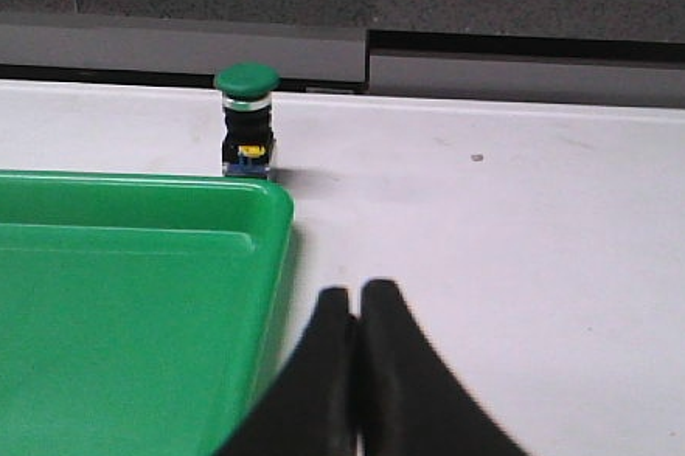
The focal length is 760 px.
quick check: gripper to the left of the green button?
no
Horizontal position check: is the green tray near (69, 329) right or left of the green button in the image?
left
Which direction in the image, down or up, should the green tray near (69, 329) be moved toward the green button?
up
